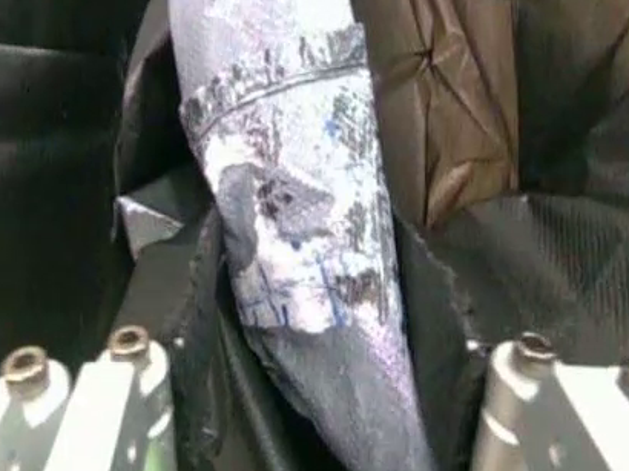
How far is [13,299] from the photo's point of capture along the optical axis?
0.152 metres

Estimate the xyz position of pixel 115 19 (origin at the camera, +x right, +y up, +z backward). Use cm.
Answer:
(-7.2, 5.9, -17.2)

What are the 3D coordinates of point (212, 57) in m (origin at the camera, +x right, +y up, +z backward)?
(-0.022, 0.028, -0.103)

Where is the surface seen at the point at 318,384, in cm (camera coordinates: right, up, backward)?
(0.1, -2.4, -10.6)

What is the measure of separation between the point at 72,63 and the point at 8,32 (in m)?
0.021

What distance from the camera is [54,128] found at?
15.7cm

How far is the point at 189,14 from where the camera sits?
0.347 feet

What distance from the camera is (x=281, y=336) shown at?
0.109 metres

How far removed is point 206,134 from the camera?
107 mm

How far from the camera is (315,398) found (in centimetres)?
10.8

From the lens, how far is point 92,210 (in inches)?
6.78

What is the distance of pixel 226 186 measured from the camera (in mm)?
108

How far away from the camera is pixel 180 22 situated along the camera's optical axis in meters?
0.107
